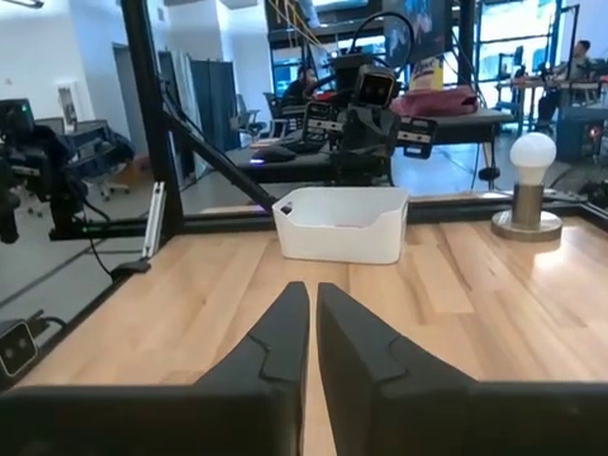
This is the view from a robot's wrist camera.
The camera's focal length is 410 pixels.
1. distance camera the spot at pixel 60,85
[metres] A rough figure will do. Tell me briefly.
About 4.54 metres from the camera.
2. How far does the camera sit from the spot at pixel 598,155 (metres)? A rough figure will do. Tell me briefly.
Around 3.82 metres.
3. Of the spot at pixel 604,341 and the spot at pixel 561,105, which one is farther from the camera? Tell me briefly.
The spot at pixel 561,105 lies farther out.
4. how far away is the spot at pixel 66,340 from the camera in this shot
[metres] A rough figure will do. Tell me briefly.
It's about 0.46 metres away.
